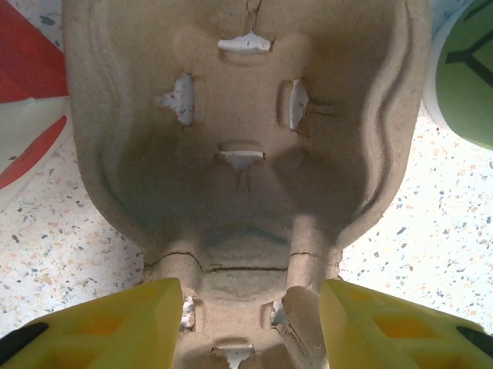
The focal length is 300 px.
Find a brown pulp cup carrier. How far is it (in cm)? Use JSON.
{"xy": [243, 128], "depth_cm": 13.2}
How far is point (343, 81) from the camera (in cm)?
10.6
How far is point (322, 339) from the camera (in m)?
0.127
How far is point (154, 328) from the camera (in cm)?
7.0
